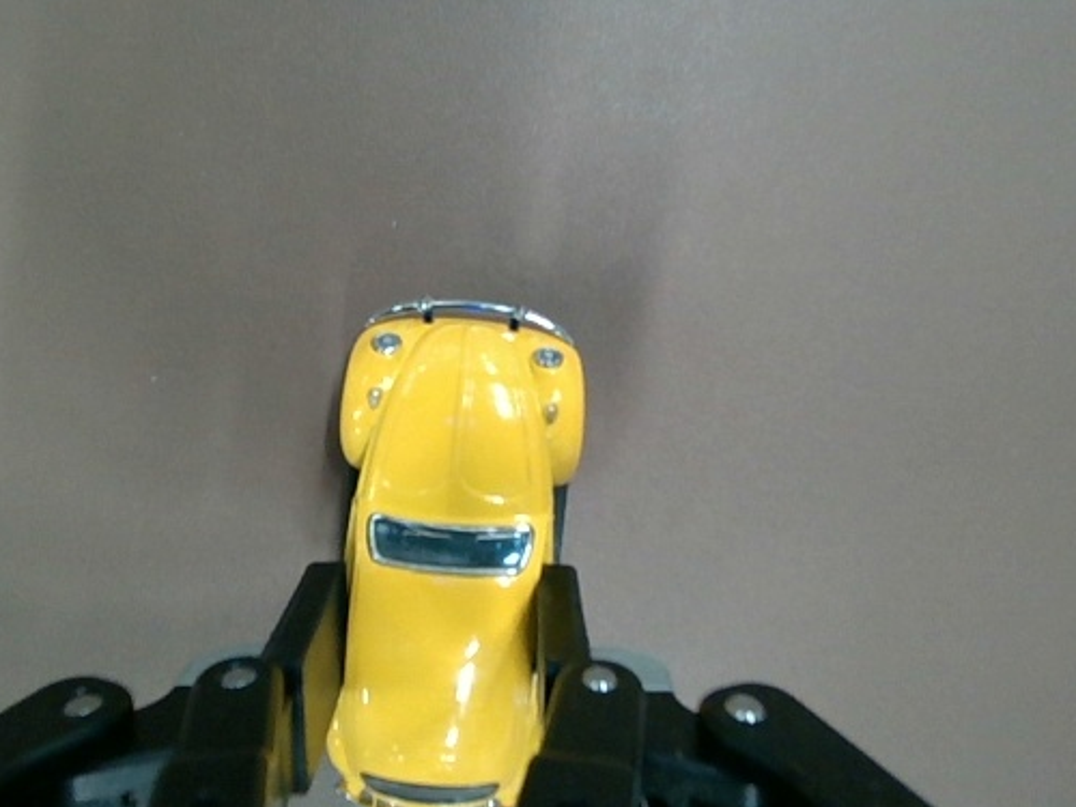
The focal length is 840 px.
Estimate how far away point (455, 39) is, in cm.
17.8
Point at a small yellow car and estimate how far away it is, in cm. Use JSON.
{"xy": [463, 392], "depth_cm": 14.6}
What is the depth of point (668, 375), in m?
0.18
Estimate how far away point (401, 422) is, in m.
0.15
